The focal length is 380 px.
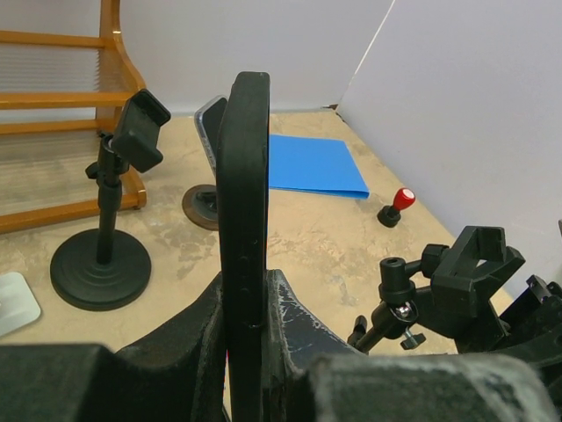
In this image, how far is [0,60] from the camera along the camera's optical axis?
43.8 centimetres

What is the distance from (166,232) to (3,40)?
29.8 cm

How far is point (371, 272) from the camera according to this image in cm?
62.8

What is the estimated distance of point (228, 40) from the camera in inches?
27.15

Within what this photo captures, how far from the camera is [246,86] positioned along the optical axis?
10.9cm

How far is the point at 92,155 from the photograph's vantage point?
1.865ft

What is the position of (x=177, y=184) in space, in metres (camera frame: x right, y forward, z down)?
(-0.165, 0.598, -0.043)

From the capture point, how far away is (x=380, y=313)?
292mm

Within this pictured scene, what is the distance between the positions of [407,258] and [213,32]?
52.9 centimetres

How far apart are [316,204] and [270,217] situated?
10.9 cm

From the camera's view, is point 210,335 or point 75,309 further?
point 75,309

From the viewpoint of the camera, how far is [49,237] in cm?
45.4

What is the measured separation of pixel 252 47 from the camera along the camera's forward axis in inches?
28.68

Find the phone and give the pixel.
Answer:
(217,128)

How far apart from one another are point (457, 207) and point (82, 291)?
0.742 metres

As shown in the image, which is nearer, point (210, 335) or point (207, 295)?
point (210, 335)

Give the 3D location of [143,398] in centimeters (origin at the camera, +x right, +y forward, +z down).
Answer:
(-1.5, 3.9, 2.0)

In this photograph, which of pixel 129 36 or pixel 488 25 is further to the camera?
pixel 488 25
